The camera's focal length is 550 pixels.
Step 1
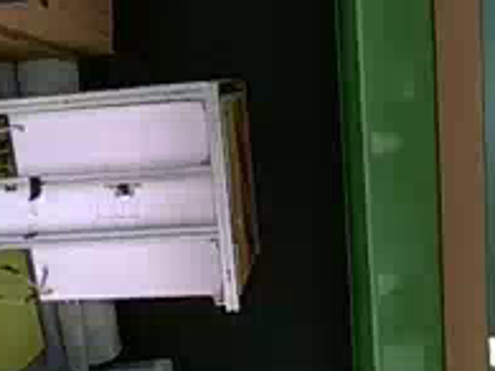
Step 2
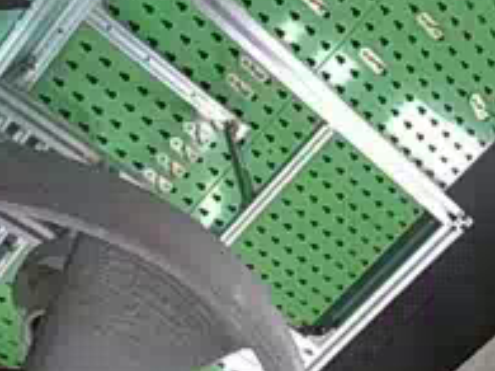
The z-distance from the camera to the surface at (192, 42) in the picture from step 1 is 124 cm.
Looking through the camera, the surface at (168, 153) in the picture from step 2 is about 132 cm away.
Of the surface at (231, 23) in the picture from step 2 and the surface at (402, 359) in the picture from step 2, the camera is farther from the surface at (402, 359) in the picture from step 2.
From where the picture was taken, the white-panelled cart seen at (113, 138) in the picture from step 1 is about 87 cm away.
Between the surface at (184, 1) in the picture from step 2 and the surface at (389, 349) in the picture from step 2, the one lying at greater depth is the surface at (389, 349) in the picture from step 2.
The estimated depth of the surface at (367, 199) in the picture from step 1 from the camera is 45 cm.
